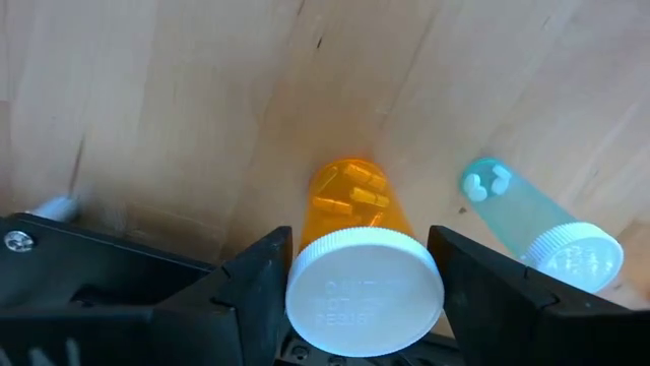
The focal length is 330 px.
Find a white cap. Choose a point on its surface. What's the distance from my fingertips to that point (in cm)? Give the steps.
Where the fingertips would meet: at (358, 243), depth: about 11.0 cm
White cap: at (364, 299), depth: about 8.7 cm
Ahead = object depth - fingertip depth = 8.7 - 11.0 = -2.3 cm
Right of the fingertips: about 0.0 cm
Down from the fingertips: about 1.1 cm
Total distance = sqrt(ahead^2 + right^2 + down^2) = sqrt((-2.3)^2 + 0.0^2 + 1.1^2) = 2.5 cm
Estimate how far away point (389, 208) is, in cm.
11.3
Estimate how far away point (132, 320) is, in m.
0.034
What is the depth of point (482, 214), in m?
0.133
